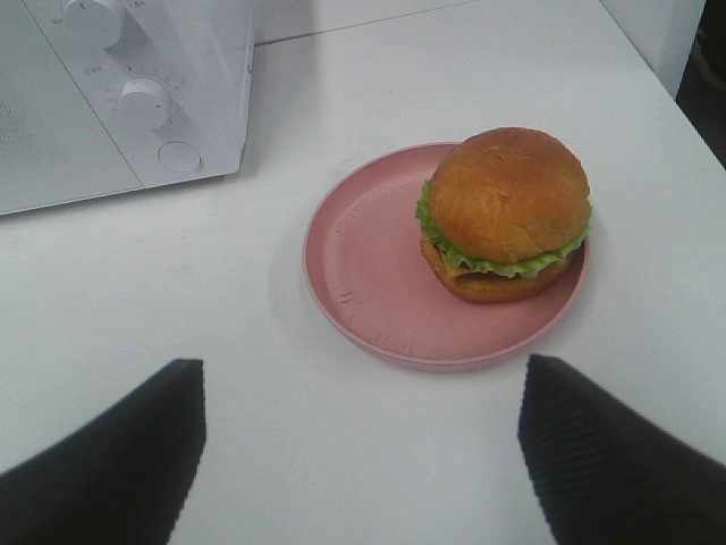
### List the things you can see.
Burger, pink plate, white table, panel with round knobs, dark gripper fingers

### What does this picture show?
A burger sits on a pink plate on a white table, with two dark gripper fingers at the bottom of the view.

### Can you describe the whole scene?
A pink round plate rests on a white surface, with a burger with lettuce on its right side. At the upper left is a toy-like grey and white panel with round knobs. Two dark, blurry gripper fingers reach in from the lower corners.

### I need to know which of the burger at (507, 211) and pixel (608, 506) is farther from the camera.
The burger at (507, 211)

